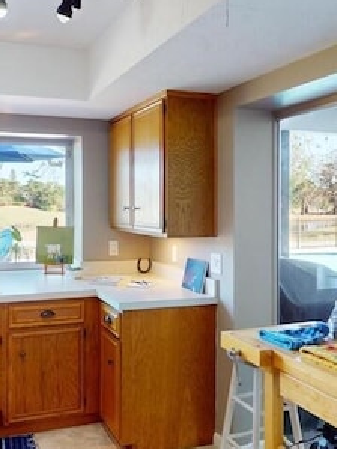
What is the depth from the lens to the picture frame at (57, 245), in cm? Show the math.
Edges: (54, 225), (54, 264)
Actual span parallel to the image plane ≈ 29.1 cm
Span in pixels = 264 − 225 = 39 px
Focal length ≈ 460 px
Distance from the camera = focal length × actual span / span in pixels = 460 × 29.1 / 39 = 343.2 cm
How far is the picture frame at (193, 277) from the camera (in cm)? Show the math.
Edges: (198, 258), (192, 292)
Actual span parallel to the image plane ≈ 21.9 cm
Span in pixels = √((198 − 192)² + (292 − 258)²) = 35 px
Distance from the camera = focal length × actual span / span in pixels = 460 × 21.9 / 35 = 287.8 cm
